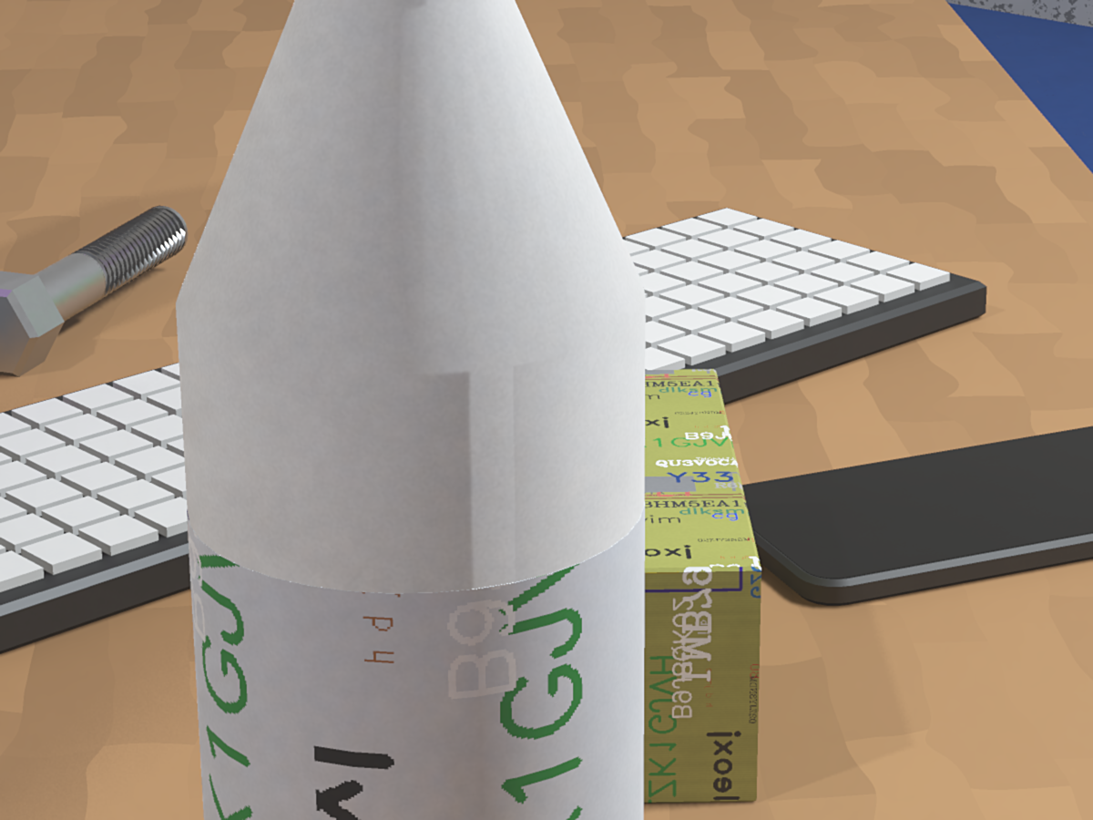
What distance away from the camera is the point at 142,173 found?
3.971 feet

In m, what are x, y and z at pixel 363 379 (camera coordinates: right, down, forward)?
(-0.027, -0.005, 0.430)

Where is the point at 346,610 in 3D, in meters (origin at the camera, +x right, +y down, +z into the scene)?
(-0.031, 0.031, 0.444)

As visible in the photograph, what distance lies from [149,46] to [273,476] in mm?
1015

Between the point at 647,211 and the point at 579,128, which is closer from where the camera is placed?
the point at 647,211

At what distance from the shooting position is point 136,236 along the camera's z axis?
41.22 inches

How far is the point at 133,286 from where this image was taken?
1.067m

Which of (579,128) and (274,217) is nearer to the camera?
(274,217)

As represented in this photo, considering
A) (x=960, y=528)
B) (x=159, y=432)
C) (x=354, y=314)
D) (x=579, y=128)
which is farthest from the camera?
(x=579, y=128)

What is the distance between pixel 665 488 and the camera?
71.3cm

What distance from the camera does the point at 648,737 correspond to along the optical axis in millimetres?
682

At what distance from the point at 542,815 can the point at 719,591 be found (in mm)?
212

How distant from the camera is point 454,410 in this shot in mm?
432

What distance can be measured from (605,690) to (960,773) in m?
0.258

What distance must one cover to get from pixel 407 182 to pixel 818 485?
17.41 inches

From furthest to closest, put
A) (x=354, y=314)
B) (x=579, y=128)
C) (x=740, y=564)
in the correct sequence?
(x=579, y=128)
(x=740, y=564)
(x=354, y=314)

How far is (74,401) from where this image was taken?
2.966ft

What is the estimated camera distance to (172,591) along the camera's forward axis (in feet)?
2.633

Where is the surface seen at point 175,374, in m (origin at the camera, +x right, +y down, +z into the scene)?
(-0.120, -0.011, 0.927)

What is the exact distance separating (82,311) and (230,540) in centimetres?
60.3

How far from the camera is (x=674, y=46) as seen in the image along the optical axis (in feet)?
4.656

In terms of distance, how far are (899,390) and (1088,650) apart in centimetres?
20.4

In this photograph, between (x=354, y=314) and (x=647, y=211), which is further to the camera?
(x=647, y=211)
